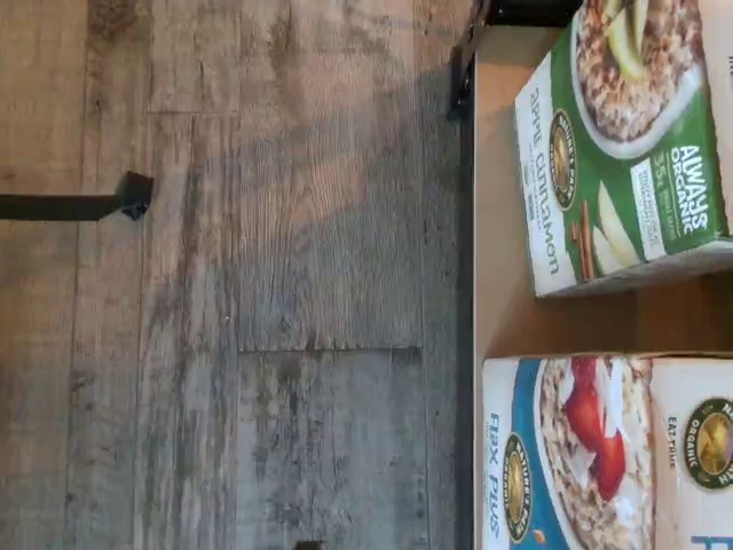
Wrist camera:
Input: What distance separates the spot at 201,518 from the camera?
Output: The camera is 48.0 centimeters from the spot at 201,518.
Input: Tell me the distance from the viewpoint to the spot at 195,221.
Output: 50.7 centimeters or so.
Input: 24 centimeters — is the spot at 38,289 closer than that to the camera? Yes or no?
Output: No
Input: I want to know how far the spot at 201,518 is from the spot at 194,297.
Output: My estimate is 15.4 centimeters.
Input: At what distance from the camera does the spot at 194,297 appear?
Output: Looks like 49.9 centimeters.
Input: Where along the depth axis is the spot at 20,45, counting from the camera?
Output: Roughly 52.3 centimeters from the viewpoint.
